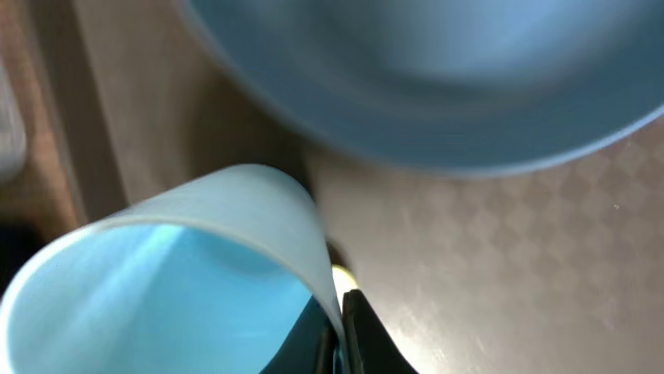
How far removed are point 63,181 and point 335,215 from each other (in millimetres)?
130

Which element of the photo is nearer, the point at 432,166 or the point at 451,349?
the point at 432,166

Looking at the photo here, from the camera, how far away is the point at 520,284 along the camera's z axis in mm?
162

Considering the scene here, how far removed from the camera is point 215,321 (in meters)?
0.132

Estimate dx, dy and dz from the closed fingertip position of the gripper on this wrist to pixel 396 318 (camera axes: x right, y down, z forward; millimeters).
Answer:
(31, 30, 69)

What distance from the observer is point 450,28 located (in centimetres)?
14.3

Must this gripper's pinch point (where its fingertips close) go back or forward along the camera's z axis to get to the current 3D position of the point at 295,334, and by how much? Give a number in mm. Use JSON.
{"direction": "back", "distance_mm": 25}

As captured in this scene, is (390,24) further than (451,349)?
No

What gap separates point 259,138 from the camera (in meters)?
0.154

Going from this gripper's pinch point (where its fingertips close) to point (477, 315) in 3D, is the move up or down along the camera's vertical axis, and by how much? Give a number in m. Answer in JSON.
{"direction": "down", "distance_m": 0.029}

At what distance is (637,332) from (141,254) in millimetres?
227

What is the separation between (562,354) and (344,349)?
0.159 meters

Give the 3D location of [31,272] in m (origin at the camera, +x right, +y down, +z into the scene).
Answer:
(-0.071, 0.020, 0.079)

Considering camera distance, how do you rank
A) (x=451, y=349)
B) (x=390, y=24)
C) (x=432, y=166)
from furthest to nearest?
(x=451, y=349), (x=390, y=24), (x=432, y=166)

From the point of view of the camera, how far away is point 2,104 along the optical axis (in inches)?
5.76

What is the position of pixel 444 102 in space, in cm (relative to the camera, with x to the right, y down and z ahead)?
(4.6, -3.6, 14.1)

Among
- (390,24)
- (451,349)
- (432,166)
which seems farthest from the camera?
(451,349)

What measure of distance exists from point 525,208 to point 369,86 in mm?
92

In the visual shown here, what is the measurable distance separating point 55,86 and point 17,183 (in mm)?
51

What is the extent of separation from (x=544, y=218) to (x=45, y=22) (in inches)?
9.54

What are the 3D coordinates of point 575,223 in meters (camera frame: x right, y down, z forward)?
(0.114, 0.017, 0.158)

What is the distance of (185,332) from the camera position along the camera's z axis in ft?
0.403

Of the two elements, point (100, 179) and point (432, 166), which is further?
point (100, 179)

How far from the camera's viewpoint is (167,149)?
156 mm

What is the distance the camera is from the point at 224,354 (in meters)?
0.123

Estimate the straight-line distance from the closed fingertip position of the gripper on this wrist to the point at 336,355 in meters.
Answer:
0.031

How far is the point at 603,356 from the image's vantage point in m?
0.166
